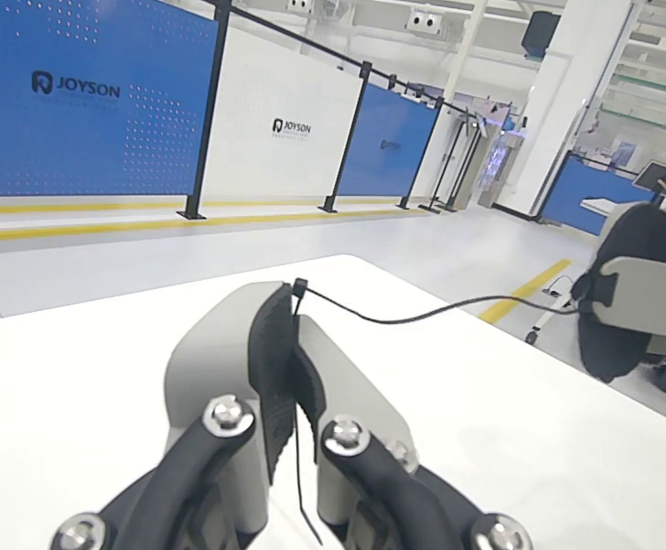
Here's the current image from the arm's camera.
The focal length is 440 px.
How far is the strap seen at (388, 322) from where the picture was taken in metres?
Answer:
0.60 m.
Estimate, in the real 3D scene, the distance from the strap seen at (388, 322) to the surface at (114, 252). Report lengths in metres.
Answer:
1.75 m.
The surface at (114, 252) or the surface at (166, 135), farther from camera?
Answer:
The surface at (166, 135).
More than 1 m between the camera and the surface at (187, 259)?
Answer:
Yes.
camera to the surface at (205, 118) distance pls
Report lengths in metres.
Answer:
2.42 m.
